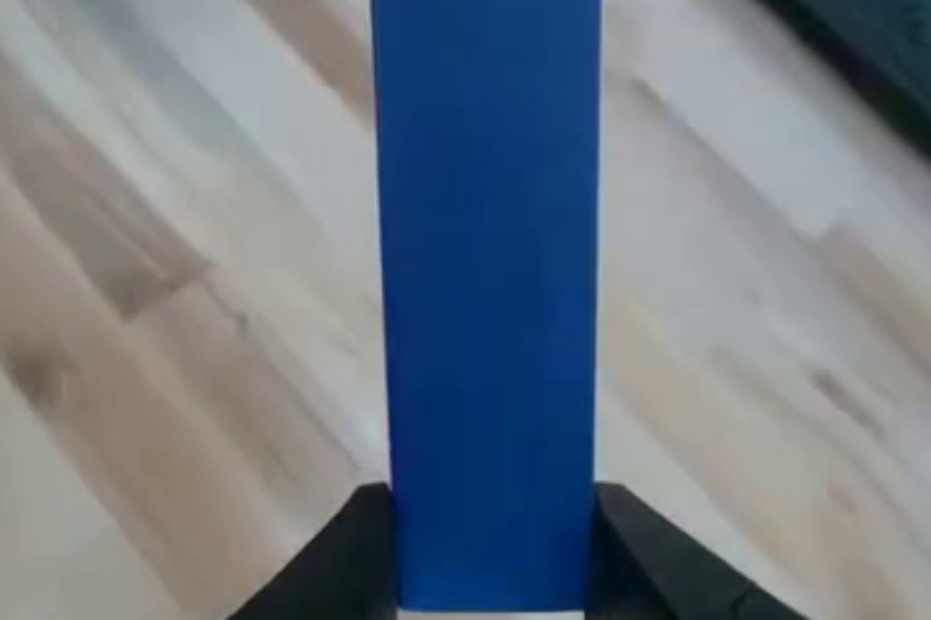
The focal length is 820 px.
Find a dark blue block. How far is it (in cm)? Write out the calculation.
Position in the image: (487, 26)
Opposite edges: (385, 287), (595, 287)
Span in pixels = 595 − 385 = 210 px
True span ≈ 2.4 cm
Distance = focal length × true span ÷ span in pixels = 820 × 2.4 ÷ 210 = 9.4 cm
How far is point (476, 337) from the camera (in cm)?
9.5
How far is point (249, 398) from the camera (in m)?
0.294
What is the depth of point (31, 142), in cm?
31.9
